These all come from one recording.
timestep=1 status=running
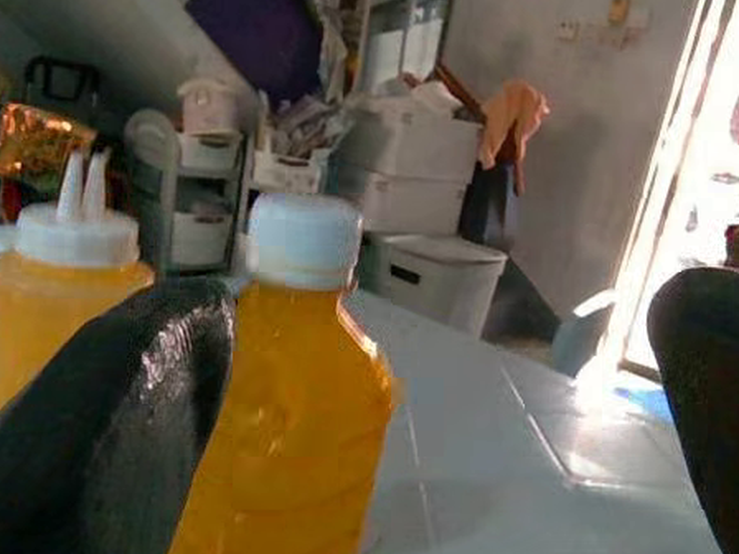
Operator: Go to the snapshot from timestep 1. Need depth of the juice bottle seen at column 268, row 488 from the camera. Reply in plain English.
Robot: The juice bottle seen at column 268, row 488 lies at roughly 162 mm from the camera.
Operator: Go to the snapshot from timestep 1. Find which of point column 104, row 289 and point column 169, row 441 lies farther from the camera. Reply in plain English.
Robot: For point column 104, row 289 versus point column 169, row 441, the deeper object is point column 104, row 289.
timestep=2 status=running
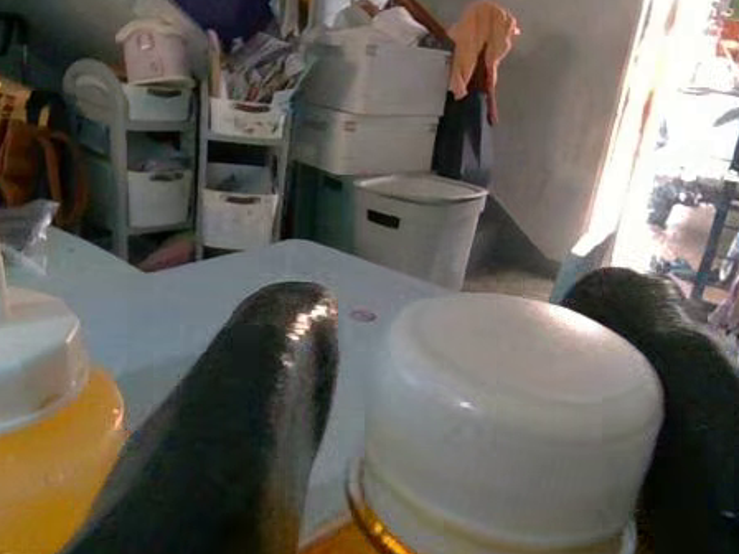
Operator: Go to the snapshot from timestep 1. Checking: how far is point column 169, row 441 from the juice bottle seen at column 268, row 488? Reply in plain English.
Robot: The Euclidean distance from point column 169, row 441 to the juice bottle seen at column 268, row 488 measures 93 mm.
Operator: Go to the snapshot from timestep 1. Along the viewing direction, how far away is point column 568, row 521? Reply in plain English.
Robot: From where the picture was taken, point column 568, row 521 is about 430 mm away.
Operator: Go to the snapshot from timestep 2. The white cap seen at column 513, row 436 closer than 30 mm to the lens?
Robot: No.
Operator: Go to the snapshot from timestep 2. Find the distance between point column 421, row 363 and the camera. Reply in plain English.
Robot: The camera sees point column 421, row 363 at a depth of 70 mm.
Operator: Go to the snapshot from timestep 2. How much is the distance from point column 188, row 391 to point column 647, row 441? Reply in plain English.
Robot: Measured in 3D, the distance from point column 188, row 391 to point column 647, row 441 is 45 mm.
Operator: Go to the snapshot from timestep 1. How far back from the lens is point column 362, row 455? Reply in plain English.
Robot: Point column 362, row 455 sits 171 mm from the camera.
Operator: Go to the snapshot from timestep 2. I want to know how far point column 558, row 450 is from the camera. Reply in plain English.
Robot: Point column 558, row 450 sits 62 mm from the camera.
